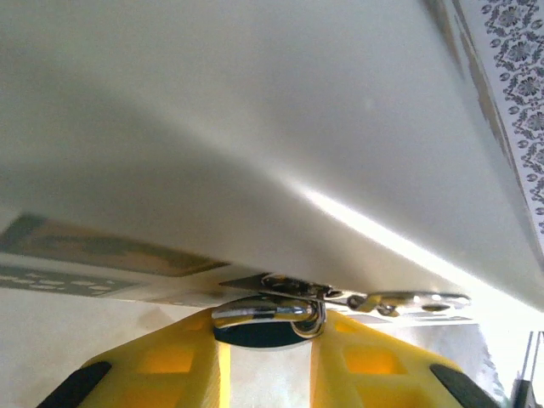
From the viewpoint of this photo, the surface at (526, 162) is 0.566 metres away.
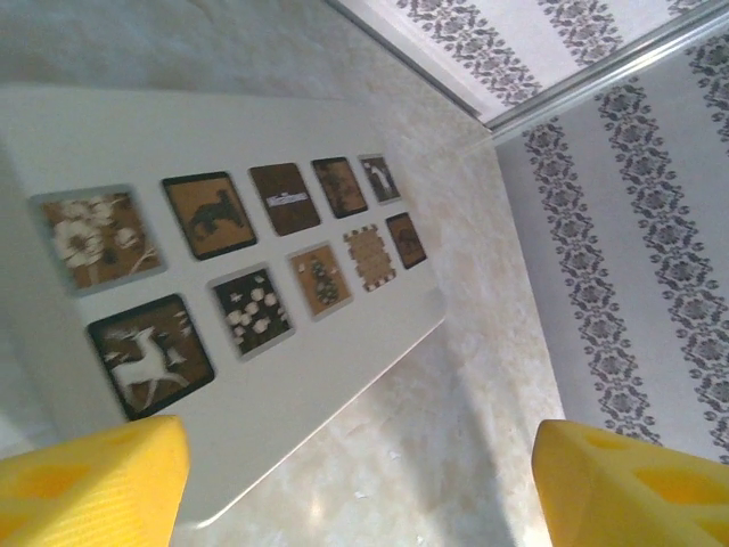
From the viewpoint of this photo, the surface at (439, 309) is 0.336 metres away.
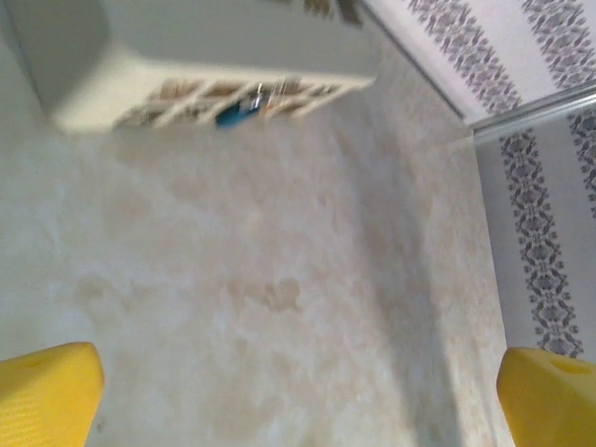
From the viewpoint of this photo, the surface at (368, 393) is 0.374 metres away.
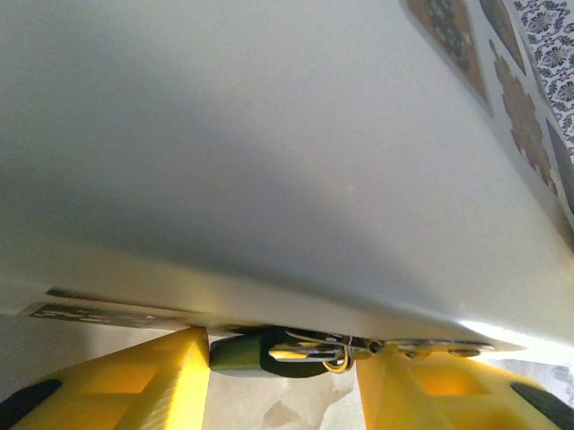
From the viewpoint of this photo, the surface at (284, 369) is 0.080 metres away.
